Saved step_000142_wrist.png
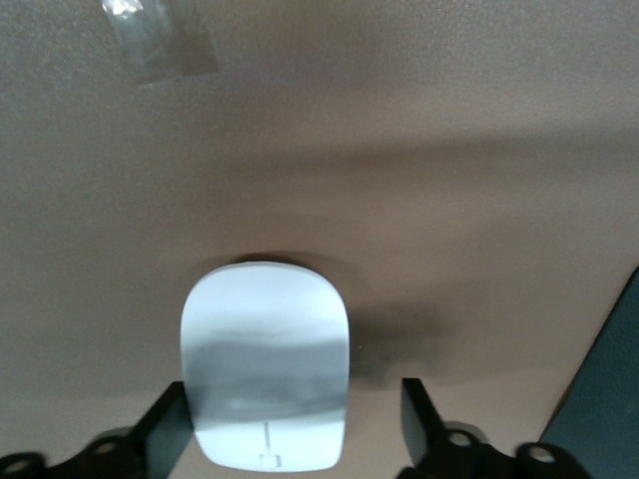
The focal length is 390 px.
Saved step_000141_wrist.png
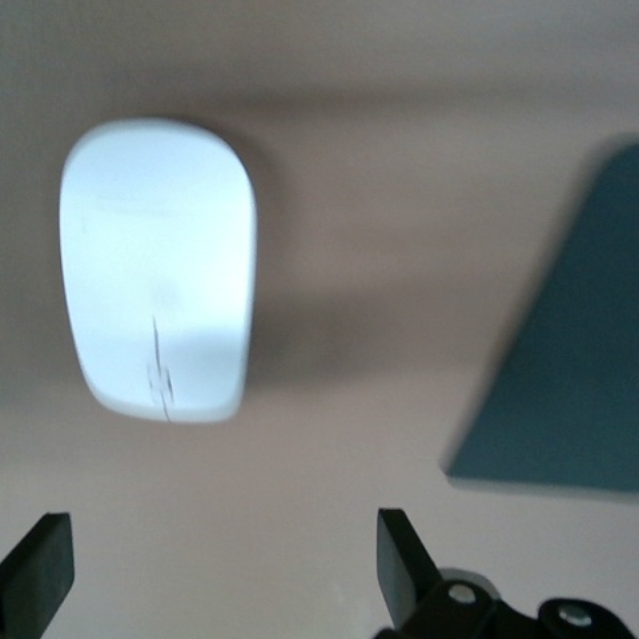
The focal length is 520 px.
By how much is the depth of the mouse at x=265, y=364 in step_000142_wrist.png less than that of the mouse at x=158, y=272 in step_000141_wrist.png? 3.5cm
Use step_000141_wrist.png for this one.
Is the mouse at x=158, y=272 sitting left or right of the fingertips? left
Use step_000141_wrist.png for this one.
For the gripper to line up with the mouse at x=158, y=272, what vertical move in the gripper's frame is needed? 7.9cm up
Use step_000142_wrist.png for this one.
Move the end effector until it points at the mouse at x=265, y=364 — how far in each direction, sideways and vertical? 0.9cm left / 2.2cm up
